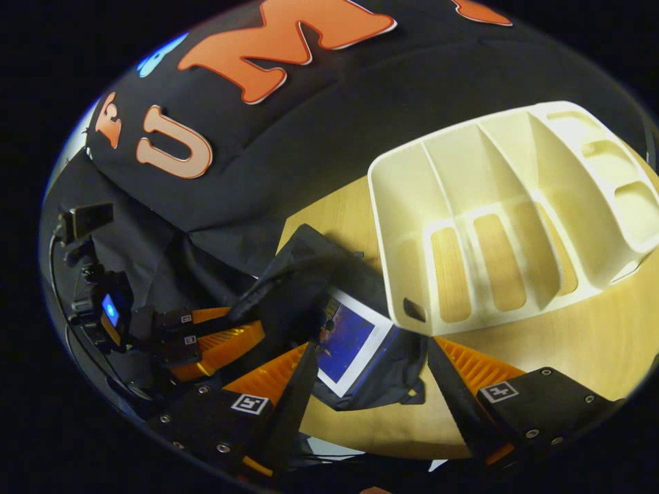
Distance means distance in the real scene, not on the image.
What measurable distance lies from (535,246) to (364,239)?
348mm

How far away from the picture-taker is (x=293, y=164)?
563 millimetres

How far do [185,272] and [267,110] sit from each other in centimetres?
83.3

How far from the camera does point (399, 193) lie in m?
0.31

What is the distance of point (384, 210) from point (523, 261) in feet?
0.73

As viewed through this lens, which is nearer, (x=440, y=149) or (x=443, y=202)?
(x=440, y=149)

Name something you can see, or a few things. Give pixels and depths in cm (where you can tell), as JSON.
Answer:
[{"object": "schoolbag", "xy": [311, 278]}, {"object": "wooden table", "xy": [606, 330]}, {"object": "white bookshelf", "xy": [510, 226], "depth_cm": 25.7}, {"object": "blue cover", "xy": [349, 339]}]

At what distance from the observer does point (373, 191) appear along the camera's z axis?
0.27 m

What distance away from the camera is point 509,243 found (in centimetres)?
24.8

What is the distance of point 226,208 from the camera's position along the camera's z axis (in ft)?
2.45

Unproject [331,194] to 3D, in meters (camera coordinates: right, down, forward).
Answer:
(0.005, -0.191, 0.688)

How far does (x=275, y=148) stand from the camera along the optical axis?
0.50m

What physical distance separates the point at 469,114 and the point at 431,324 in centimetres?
52.3

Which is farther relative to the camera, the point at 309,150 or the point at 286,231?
the point at 286,231

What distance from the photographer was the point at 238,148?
0.49m

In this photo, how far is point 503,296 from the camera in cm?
22.5

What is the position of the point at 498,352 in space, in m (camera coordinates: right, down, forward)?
(0.216, 0.159, 0.193)

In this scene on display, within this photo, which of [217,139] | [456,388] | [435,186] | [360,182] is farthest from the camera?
[360,182]
